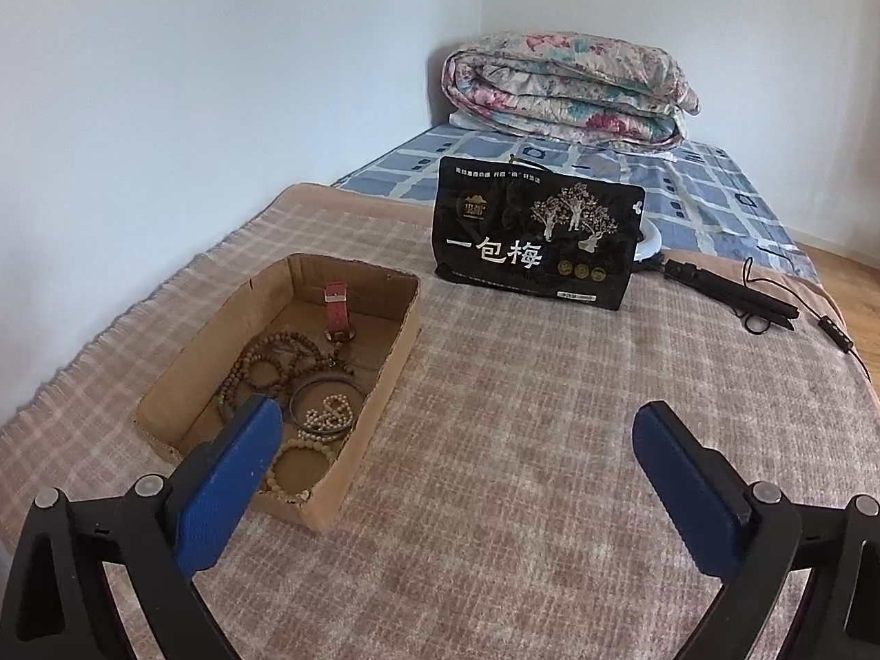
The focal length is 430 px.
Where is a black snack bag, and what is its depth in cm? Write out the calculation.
Pixel: (513, 226)
Opposite edges: (434, 213), (634, 248)
Span in pixels = sqrt((634 - 434)**2 + (248 - 213)**2) = 203 px
True span ~ 23.3 cm
Depth = focal length * true span / span in pixels = 430 * 23.3 / 203 = 49.4 cm
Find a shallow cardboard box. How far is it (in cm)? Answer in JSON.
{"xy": [283, 297], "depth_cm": 45.1}
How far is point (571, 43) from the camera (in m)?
1.019
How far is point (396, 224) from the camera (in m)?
0.644
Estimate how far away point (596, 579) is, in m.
0.223
